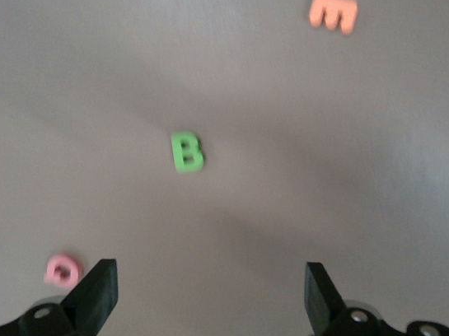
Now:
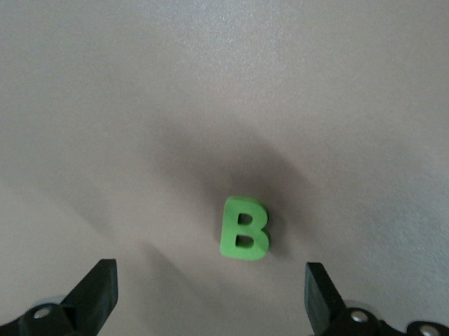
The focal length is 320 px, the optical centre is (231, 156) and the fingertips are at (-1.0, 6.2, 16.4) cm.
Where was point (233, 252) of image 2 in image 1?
[183, 167]
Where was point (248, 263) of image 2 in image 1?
[196, 174]
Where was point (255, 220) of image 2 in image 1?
[191, 143]
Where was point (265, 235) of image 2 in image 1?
[199, 151]
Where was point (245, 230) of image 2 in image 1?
[186, 151]
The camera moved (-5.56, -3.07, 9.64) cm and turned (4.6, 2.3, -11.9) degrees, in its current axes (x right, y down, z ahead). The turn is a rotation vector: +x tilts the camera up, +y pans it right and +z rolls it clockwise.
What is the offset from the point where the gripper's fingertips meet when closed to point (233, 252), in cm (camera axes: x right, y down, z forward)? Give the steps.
Same point in image 1: (183, 167)
Lens distortion: small
With the camera's turn undone = (183, 167) rotated by (-4.6, -2.3, 11.9) degrees = (166, 181)
Parallax in y = 181 − 252 = -71 px
Pixels from centre = 181 − 156 = 25 px
Depth = (focal length × move down − pixels from centre × move ahead) / parallax = (320 × (-3.07) − 25 × 9.64) / (-71) = (-982.4 − 241) / (-71) = -1223.4 / (-71) = 17.2 cm
Right of the camera = (x − centre x) × depth / focal length = (233 − 231) × 17.2 / 320 = 0.1 cm
Down from the camera = (y − centre y) × depth / focal length = (252 − 156) × 17.2 / 320 = 5.2 cm
From the fingertips = (right, down, depth) − fingertips = (0.1, 5.2, 17.2) − (-1.0, 6.2, 16.4) = (1.1, -1.0, 0.8) cm
Would closing now pinch that exact spot? maybe
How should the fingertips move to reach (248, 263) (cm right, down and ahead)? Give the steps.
Same point in image 1: (196, 174)
Lens distortion: small
With the camera's turn undone = (196, 174) rotated by (-4.6, -2.3, 11.9) degrees = (177, 191)
Parallax in y = 191 − 263 = -72 px
Pixels from centre = 191 − 156 = 35 px
Depth = (focal length × move down − pixels from centre × move ahead) / parallax = (320 × (-3.07) − 35 × 9.64) / (-72) = (-982.4 − 337.4) / (-72) = -1319.8 / (-72) = 18.3 cm
Right of the camera = (x − centre x) × depth / focal length = (248 − 231) × 18.3 / 320 = 1.0 cm
Down from the camera = (y − centre y) × depth / focal length = (263 − 156) × 18.3 / 320 = 6.1 cm
From the fingertips = (right, down, depth) − fingertips = (1.0, 6.1, 18.3) − (-1.0, 6.2, 16.4) = (2.0, -0.1, 1.9) cm
Would closing now pinch that exact spot? no
